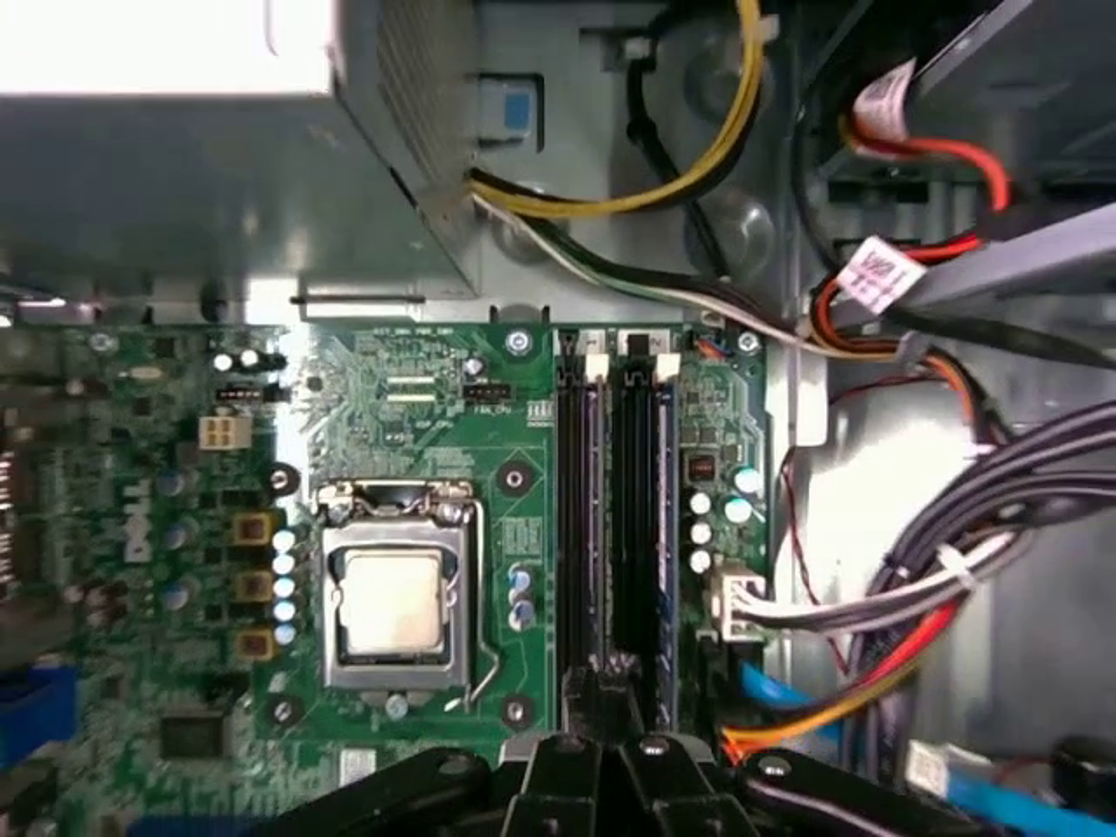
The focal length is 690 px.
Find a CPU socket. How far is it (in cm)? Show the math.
Position in the image: (401, 539)
Edge pixels: (399, 482), (399, 689)
Apparent span = 689 - 482 = 207 px
Actual span ≈ 6.6 cm
Depth = focal length × actual span / apparent span = 690 × 6.6 / 207 = 22.0 cm
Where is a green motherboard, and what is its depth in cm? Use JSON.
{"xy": [297, 523], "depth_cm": 22.0}
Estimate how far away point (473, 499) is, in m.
0.218
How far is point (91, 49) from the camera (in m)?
0.078
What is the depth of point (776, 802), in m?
0.092
